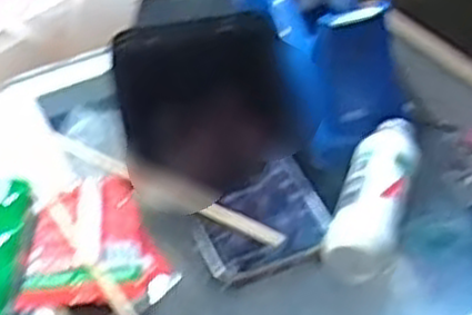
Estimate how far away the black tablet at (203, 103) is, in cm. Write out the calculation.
Endpoints: (210, 16), (210, 199)
Physical span ≈ 11.4 cm
Span in the image = 199 - 16 = 183 px
Focal length ≈ 860 px
Distance from the camera = focal length × physical span / span in the image = 860 × 11.4 / 183 = 53.6 cm
